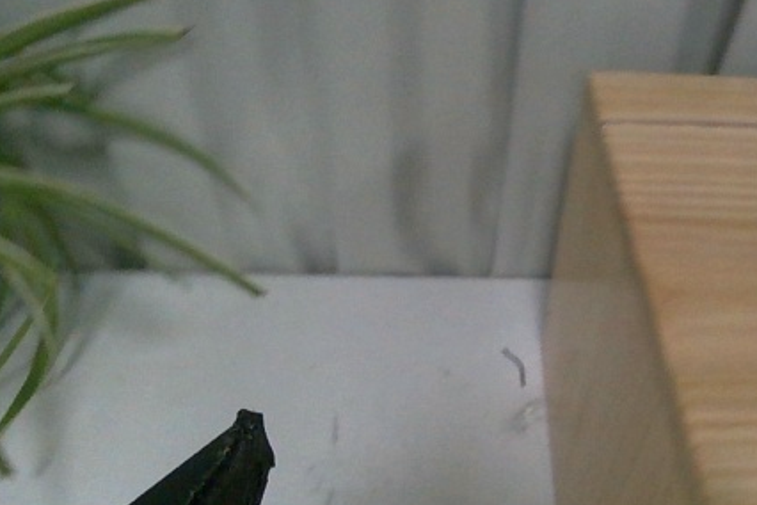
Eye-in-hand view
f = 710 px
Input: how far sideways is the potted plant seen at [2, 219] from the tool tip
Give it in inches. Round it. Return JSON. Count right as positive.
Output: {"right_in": -11}
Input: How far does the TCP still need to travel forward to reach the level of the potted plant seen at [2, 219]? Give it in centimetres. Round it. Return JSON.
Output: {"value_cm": 29}
